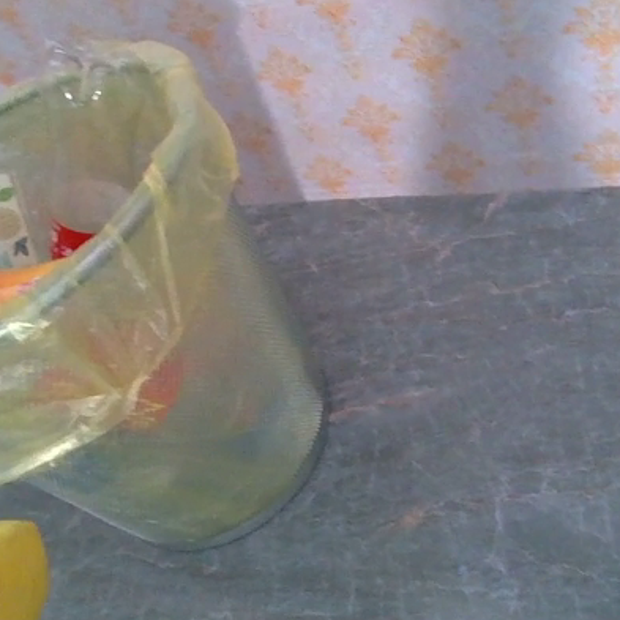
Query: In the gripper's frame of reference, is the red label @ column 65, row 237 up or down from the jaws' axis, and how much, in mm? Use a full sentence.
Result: The up/down move of the end effector in its own frame that lines it up with the red label @ column 65, row 237 is 65 mm down.
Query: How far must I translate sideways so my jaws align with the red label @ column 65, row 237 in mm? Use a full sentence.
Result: The TCP must translate sideways to align with the red label @ column 65, row 237, by 201 mm left.
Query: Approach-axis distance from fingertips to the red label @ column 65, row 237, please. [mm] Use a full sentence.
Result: Counting only the direction the gripper points, the red label @ column 65, row 237 is ahead of the jaw tips by 346 mm.
